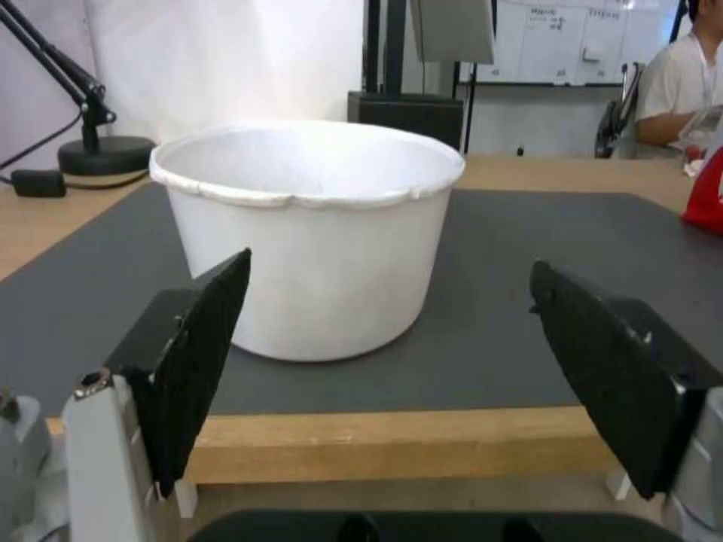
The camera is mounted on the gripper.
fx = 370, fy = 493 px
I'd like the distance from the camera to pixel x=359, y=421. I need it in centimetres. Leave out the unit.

21.6

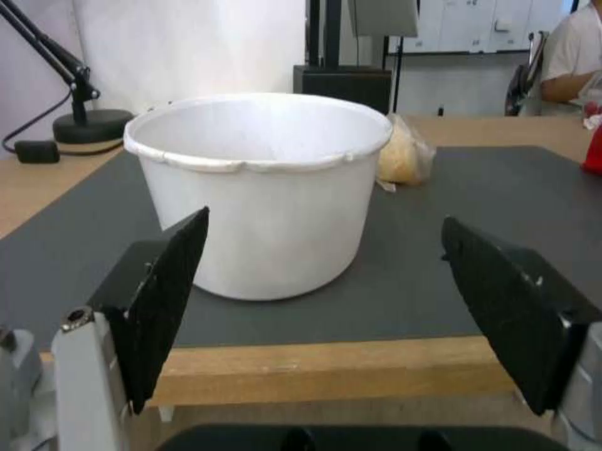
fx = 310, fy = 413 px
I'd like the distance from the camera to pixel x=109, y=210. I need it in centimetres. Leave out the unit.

36.3

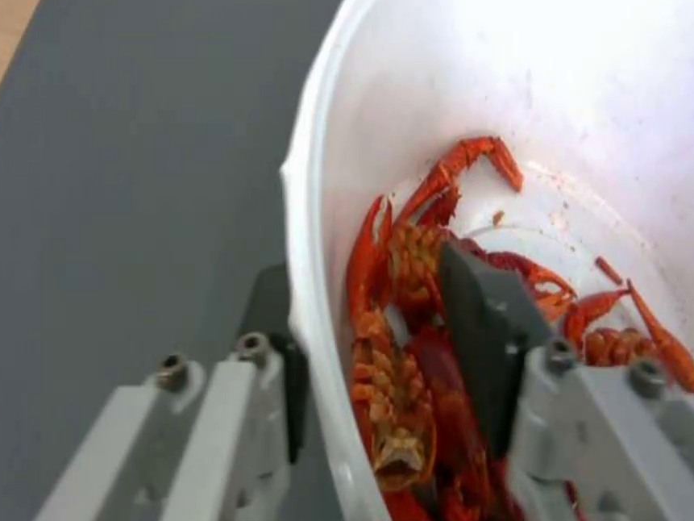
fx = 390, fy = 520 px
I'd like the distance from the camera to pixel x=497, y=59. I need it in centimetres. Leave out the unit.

17.7

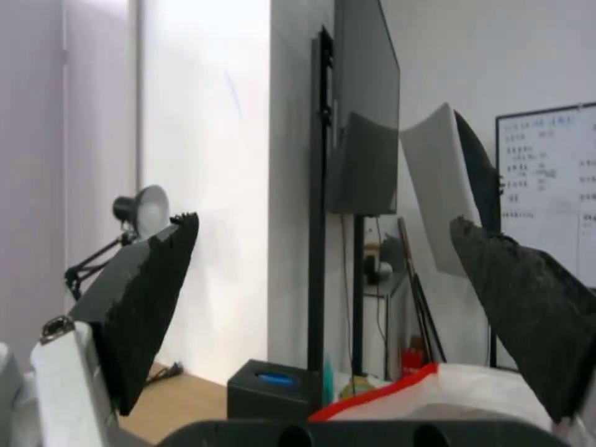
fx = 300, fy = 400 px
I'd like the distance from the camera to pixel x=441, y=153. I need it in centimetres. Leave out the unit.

146.2

